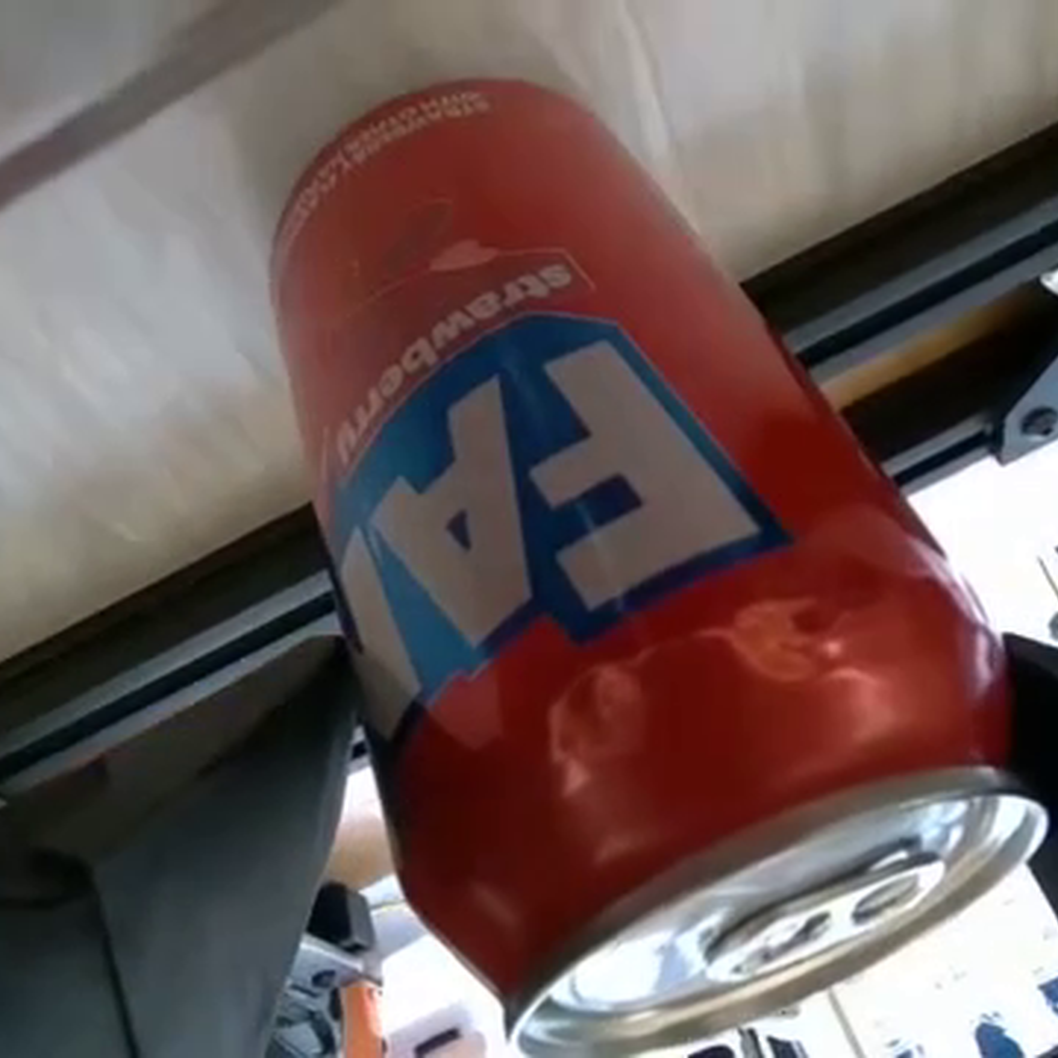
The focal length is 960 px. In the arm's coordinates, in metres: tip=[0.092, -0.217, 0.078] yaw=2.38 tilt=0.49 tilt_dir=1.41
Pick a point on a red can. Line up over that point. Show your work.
Red can: at (630, 592)
Spot straight below the gripper: (661, 688)
Error right in the picture ≈ -0.007 m
Error up in the picture ≈ 0.024 m
Picture right, in the arm's axes = (cos(yaw), sin(yaw)) = (cos(2.38), sin(2.38)) = (-0.724, 0.690)
Picture up, in the arm's axes = (-sin(yaw), cos(yaw)) = (-0.690, -0.724)
Move = error right × picture right + error up × picture up = -0.007 × (-0.724, 0.690) + 0.024 × (-0.690, -0.724) = (-0.011, -0.022) m
Goal = tip + move = (0.092, -0.217) + (-0.011, -0.022) = (0.081, -0.239) m
Distance to move = √((-0.011)² + (-0.022)²) = 0.025 m
Lined up before the move (within 0.02 m)? 0.025 ≥ 0.02, so no
